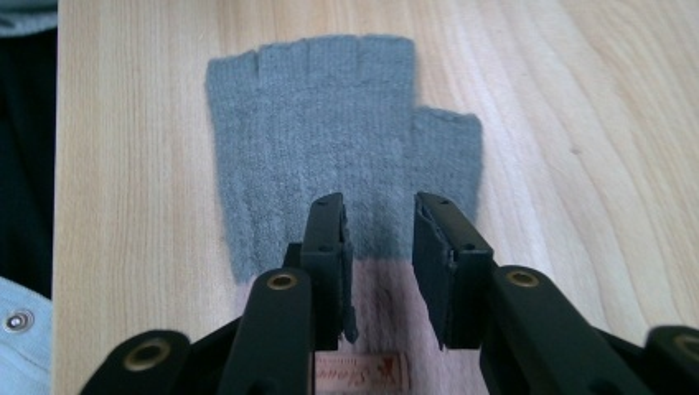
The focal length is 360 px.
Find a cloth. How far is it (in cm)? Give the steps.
Location: (319, 135)
Edges: (217, 167), (479, 132)
Span in the image = √((479 - 217)² + (167 - 132)²) = 264 px
Real span ≈ 11.6 cm
Depth = focal length × real span / span in the image = 360 × 11.6 / 264 = 15.8 cm
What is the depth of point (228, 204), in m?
0.15
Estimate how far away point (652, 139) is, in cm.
15.4
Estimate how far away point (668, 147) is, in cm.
15.3
